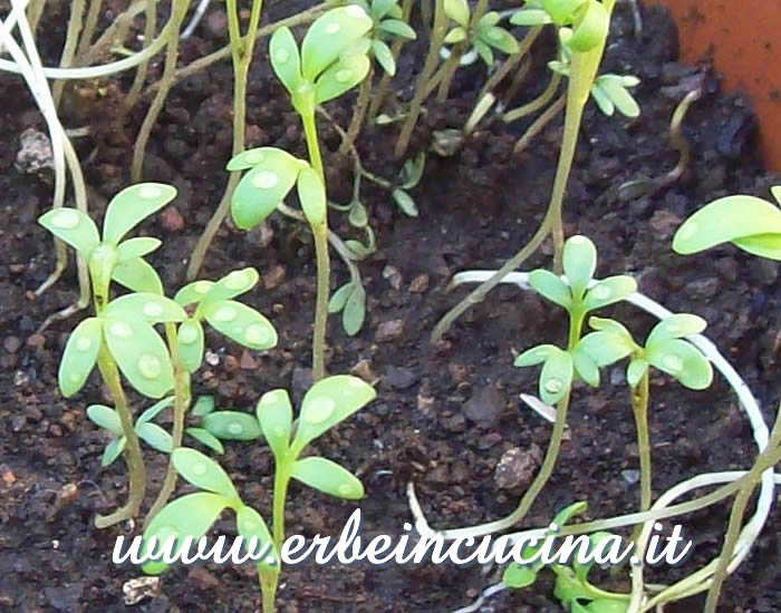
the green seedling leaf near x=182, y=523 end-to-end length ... 1 cm
